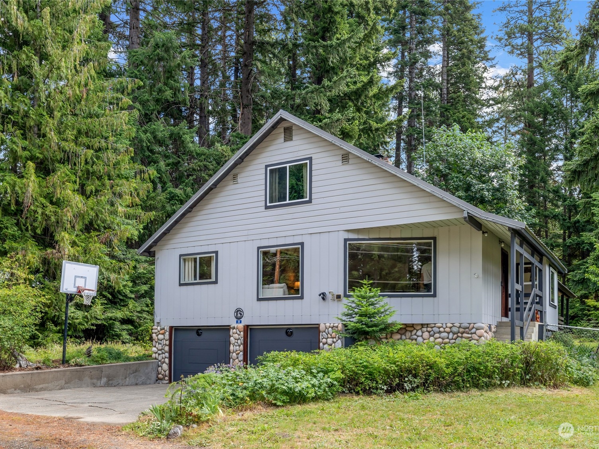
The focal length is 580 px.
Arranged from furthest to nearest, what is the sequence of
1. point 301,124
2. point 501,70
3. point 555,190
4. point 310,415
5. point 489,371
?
point 501,70 > point 555,190 > point 301,124 > point 489,371 > point 310,415

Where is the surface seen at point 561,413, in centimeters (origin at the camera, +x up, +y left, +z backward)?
(-265, -365, -807)

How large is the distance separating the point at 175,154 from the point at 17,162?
28.3 ft

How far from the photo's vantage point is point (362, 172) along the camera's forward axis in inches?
528

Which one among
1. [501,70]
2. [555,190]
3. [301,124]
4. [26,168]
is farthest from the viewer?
[501,70]

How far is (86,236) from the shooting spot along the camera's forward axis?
18.3 m

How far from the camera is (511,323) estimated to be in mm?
11994

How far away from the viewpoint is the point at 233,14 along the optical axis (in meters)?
27.3

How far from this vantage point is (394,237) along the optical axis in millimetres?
13212

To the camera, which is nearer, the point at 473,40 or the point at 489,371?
the point at 489,371

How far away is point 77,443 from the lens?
6862 mm

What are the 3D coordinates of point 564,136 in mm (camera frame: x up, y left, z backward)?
(4869, -14615, -31895)

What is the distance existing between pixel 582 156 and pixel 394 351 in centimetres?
972

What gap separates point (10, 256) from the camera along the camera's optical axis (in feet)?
53.3

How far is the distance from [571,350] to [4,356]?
1275cm

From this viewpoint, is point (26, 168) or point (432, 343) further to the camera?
point (26, 168)

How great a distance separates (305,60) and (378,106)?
3.93 m

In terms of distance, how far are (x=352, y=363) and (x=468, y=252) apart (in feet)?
14.0

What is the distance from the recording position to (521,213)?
26.2 metres

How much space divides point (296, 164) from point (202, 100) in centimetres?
1295

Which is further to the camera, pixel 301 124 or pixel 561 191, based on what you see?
pixel 561 191

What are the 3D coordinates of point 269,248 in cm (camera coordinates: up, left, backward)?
(-60, 76, -1456)

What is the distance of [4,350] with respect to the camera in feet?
41.7
